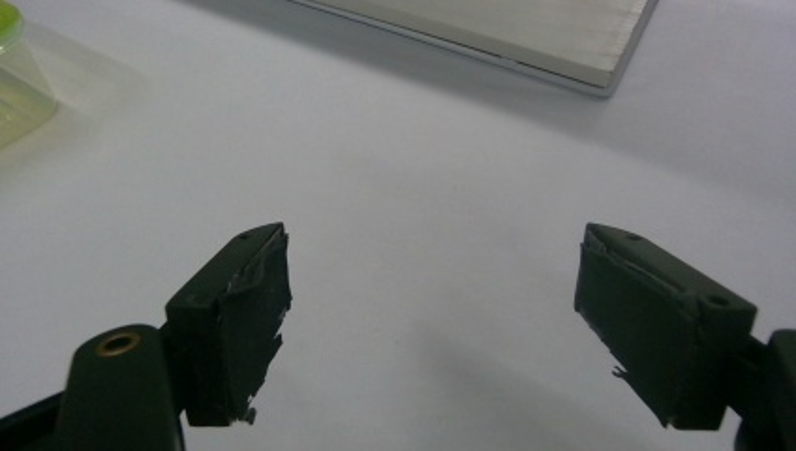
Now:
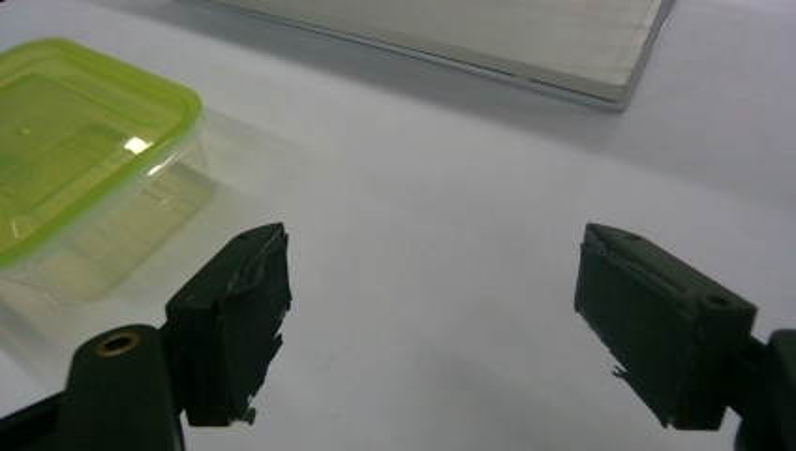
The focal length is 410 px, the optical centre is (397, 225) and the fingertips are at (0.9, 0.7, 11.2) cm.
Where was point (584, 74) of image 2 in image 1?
[572, 57]
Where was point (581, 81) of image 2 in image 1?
[568, 65]
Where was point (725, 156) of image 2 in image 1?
[711, 149]
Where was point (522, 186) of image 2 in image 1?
[510, 173]
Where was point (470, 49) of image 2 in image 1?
[456, 27]
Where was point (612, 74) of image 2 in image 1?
[600, 59]
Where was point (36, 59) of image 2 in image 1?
out of view
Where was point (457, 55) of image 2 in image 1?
[442, 33]
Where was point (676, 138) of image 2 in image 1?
[662, 127]
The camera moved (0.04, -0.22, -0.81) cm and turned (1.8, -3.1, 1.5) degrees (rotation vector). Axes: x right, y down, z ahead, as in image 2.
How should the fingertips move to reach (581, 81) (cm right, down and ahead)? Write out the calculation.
Same point in image 1: (568, 65)
Lens distortion: small
With the camera's turn undone = (568, 65) rotated by (-1.8, 3.1, -1.5) degrees = (588, 71)
Shift in y = 71 − 81 = -10 px
Pixels from centre = 71 − 225 = -154 px
Depth = (focal length × move down − pixels from centre × move ahead) ÷ shift = (410 × (-0.22) − (-154) × (-0.81)) ÷ (-10) = (-90.2 − 124.74) ÷ (-10) = -214.94 ÷ (-10) = 21.5 cm
Right of the camera = (x − centre x) × depth ÷ focal length = (581 − 397) × 21.5 ÷ 410 = 9.6 cm
Down from the camera = (y − centre y) × depth ÷ focal length = (81 − 225) × 21.5 ÷ 410 = -7.6 cm
Offset = (right, down, depth) − fingertips = (9.6, -7.6, 21.5) − (0.9, 0.7, 11.2) = (8.7, -8.3, 10.3) cm
Between the fingers? no
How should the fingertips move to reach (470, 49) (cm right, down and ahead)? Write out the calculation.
Same point in image 1: (456, 27)
Lens distortion: small
With the camera's turn undone = (456, 27) rotated by (-1.8, 3.1, -1.5) degrees = (473, 39)
Shift in y = 39 − 49 = -10 px
Pixels from centre = 39 − 225 = -186 px
Depth = (focal length × move down − pixels from centre × move ahead) ÷ shift = (410 × (-0.22) − (-186) × (-0.81)) ÷ (-10) = (-90.2 − 150.66) ÷ (-10) = -240.86 ÷ (-10) = 24.1 cm
Right of the camera = (x − centre x) × depth ÷ focal length = (470 − 397) × 24.1 ÷ 410 = 4.3 cm
Down from the camera = (y − centre y) × depth ÷ focal length = (49 − 225) × 24.1 ÷ 410 = -10.3 cm
Offset = (right, down, depth) − fingertips = (4.3, -10.3, 24.1) − (0.9, 0.7, 11.2) = (3.4, -11.0, 12.9) cm
Between the fingers? no
